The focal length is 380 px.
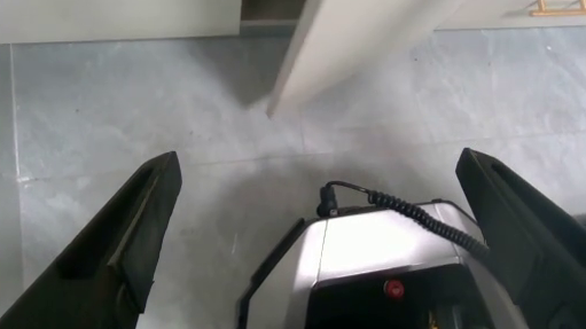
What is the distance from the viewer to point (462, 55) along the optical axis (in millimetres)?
918

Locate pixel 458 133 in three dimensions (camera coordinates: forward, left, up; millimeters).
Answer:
(880, -386, 72)

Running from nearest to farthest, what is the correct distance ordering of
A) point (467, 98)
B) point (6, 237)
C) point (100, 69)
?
point (6, 237) → point (100, 69) → point (467, 98)

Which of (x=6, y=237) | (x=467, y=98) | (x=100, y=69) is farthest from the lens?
(x=467, y=98)

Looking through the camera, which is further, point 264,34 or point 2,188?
point 264,34

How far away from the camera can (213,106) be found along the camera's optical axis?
0.79 m

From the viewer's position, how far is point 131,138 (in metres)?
0.75

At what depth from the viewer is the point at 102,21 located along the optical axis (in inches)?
23.66

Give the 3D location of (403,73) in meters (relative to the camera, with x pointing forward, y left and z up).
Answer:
(0.880, -0.255, 0.210)

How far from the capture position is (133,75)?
0.77m

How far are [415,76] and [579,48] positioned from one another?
50.1 cm

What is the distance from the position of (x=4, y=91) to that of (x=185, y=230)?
424mm

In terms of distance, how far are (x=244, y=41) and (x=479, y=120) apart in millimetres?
579

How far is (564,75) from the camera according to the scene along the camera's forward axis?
965mm

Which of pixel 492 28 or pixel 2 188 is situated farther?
pixel 492 28

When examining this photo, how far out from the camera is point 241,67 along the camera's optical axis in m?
0.81

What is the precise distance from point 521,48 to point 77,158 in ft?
3.50

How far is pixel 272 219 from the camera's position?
0.78 metres

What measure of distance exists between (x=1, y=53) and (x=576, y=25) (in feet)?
4.49

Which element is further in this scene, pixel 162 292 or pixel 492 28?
pixel 492 28

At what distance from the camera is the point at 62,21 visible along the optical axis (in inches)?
23.03

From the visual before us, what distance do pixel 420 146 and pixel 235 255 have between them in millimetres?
479

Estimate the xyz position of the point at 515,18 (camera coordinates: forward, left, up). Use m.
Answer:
(0.850, -0.500, 0.328)
